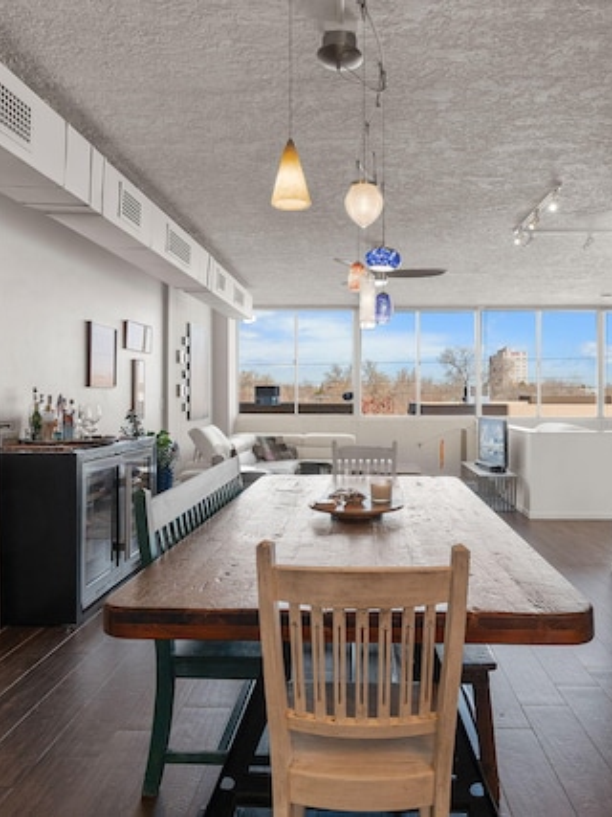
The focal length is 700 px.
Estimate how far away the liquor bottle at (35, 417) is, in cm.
408.6
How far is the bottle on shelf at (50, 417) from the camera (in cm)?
413.7
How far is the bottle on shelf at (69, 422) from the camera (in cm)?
435.2
